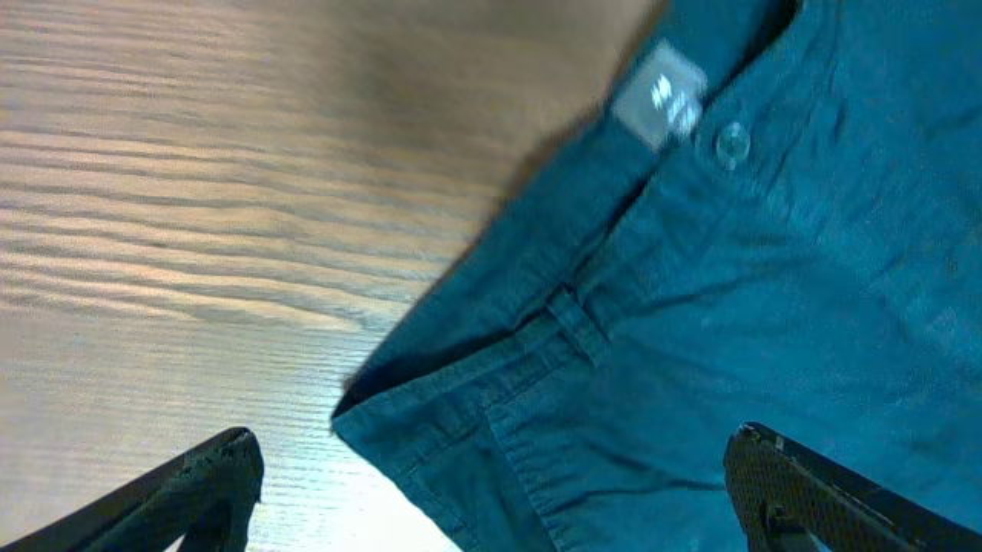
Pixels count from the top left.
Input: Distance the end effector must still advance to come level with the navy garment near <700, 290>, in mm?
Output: Still 147 mm.
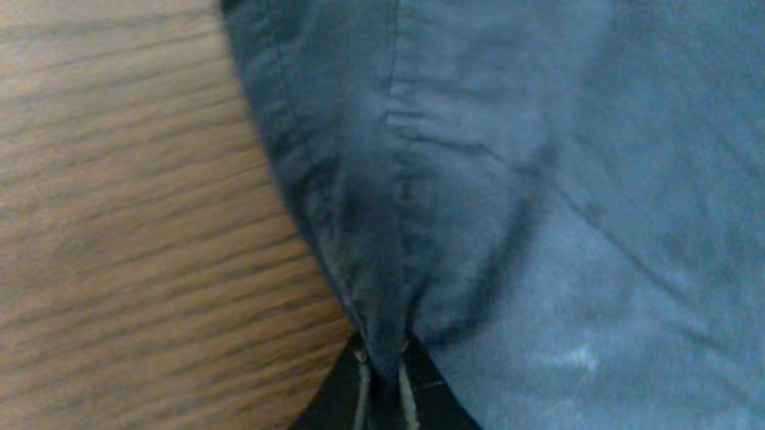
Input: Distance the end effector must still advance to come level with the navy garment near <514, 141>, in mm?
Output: Still 43 mm.
